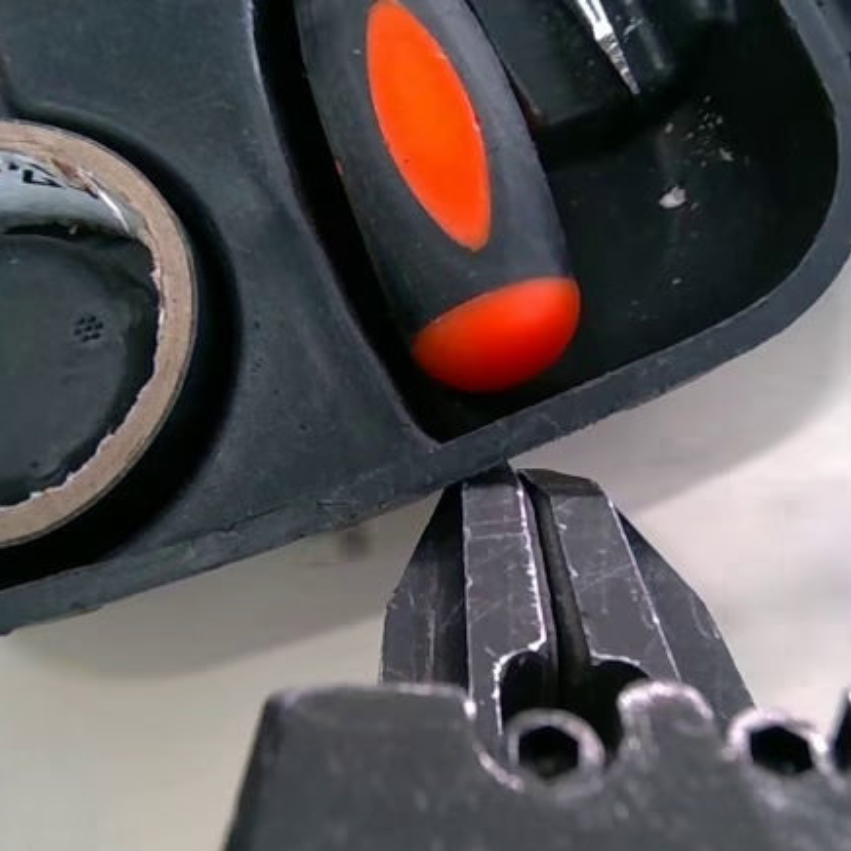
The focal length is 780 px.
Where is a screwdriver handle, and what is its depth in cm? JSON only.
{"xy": [445, 196], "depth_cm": 10.1}
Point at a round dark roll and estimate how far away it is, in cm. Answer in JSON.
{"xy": [4, 350], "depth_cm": 11.1}
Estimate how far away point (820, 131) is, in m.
0.103
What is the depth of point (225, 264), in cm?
10.8
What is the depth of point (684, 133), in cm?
12.3
